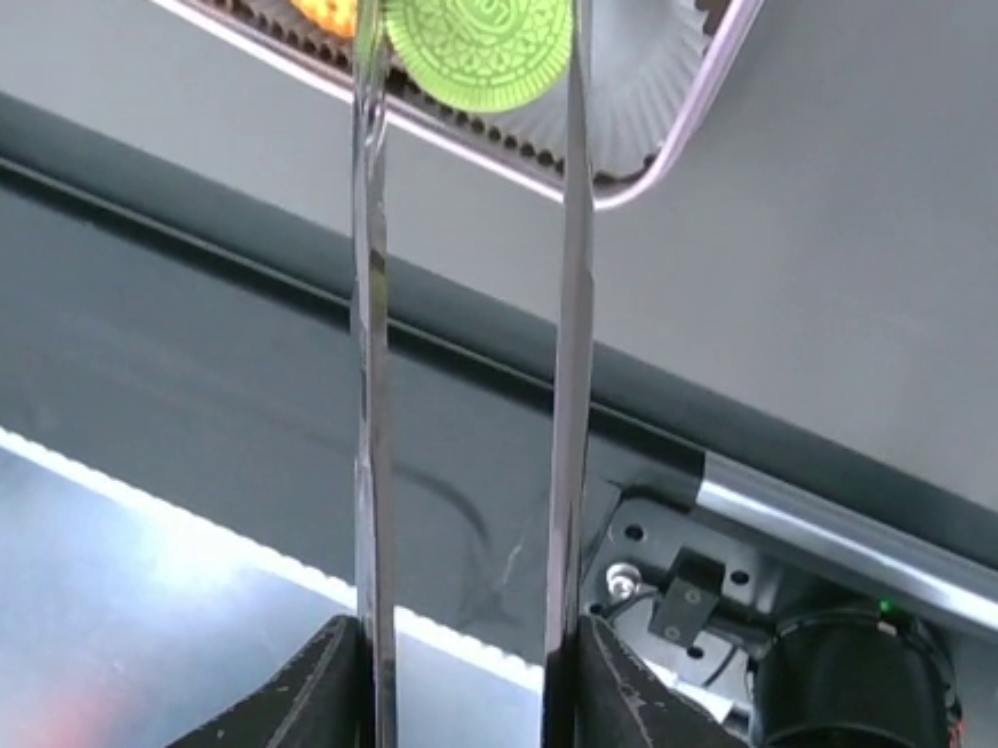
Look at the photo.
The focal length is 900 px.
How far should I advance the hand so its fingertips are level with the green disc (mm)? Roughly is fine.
79 millimeters
